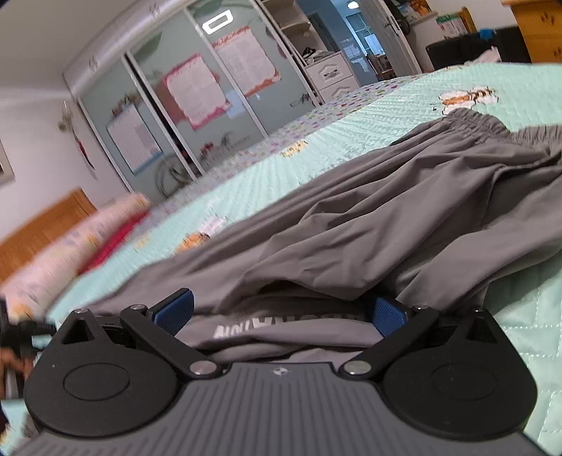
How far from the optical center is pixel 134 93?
6.534 feet

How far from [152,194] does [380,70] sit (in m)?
3.884

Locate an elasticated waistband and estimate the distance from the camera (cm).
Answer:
[477,121], 19.4 cm

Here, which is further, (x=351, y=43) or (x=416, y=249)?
(x=351, y=43)

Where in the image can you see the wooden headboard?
(38,231)

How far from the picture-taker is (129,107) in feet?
6.729

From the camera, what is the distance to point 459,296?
89 mm

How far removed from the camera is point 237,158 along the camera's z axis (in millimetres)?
1228

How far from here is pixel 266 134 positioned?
2268 millimetres

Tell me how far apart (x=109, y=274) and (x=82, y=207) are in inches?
53.01

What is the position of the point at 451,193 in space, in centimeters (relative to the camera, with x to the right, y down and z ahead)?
(8.8, -2.0, 11.6)

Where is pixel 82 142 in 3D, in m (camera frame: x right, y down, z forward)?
(-1.996, -0.875, 1.918)

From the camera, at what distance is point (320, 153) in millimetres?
500

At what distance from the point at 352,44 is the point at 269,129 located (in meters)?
2.404

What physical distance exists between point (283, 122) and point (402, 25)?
1.629 m

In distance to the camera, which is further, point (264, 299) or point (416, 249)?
point (264, 299)

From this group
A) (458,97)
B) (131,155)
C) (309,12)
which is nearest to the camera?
(458,97)

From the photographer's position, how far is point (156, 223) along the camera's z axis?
1004mm

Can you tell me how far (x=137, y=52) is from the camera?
71.03 inches
